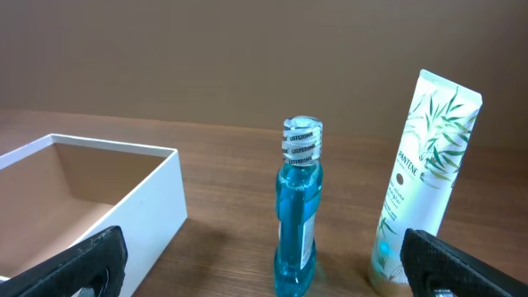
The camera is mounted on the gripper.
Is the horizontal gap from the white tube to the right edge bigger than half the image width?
No.
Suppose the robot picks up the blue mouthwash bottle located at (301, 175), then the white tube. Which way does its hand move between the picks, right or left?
Right.
